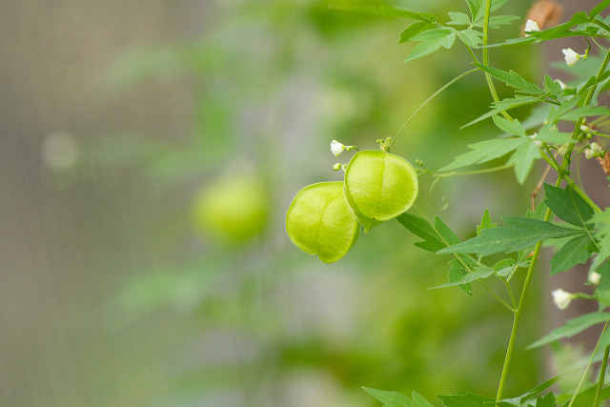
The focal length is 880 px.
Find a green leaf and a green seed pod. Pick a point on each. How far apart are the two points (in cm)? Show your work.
Green leaf: pixel (511, 236), depth ~ 29.3 cm
Green seed pod: pixel (322, 221), depth ~ 33.8 cm
Gap across the image ~ 6.2 cm
Depth gap = 33.8 - 29.3 = 4.5 cm
Distance = sqrt(gap across the image**2 + depth gap**2) = sqrt(6.2**2 + 4.5**2) = 7.7 cm
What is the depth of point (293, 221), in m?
0.346
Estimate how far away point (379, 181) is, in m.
0.324
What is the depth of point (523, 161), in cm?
27.4
